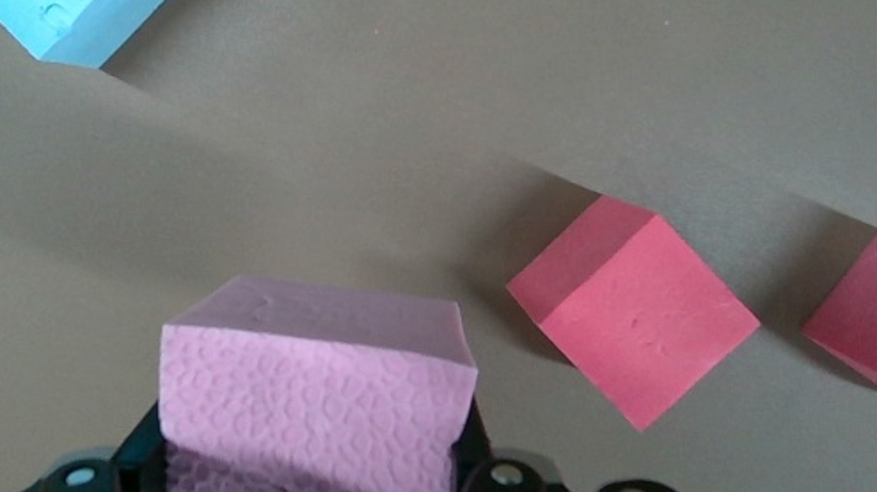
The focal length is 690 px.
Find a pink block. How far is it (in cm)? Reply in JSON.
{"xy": [622, 293], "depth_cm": 25.7}
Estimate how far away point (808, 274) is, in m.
0.315
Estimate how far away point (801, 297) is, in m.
0.317
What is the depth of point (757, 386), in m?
0.322
